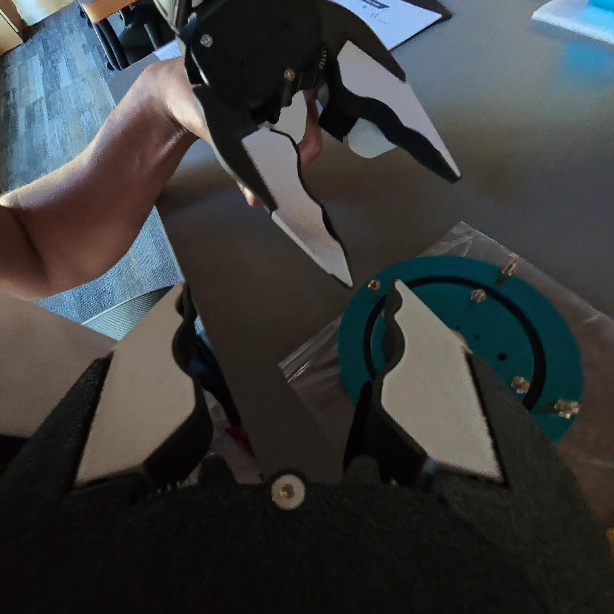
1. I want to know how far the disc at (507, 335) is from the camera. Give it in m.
0.164
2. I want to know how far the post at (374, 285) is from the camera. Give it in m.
0.188
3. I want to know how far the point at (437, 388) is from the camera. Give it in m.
0.078
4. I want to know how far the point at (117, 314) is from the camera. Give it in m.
0.393
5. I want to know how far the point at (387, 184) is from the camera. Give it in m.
0.257
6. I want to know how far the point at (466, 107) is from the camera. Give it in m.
0.277
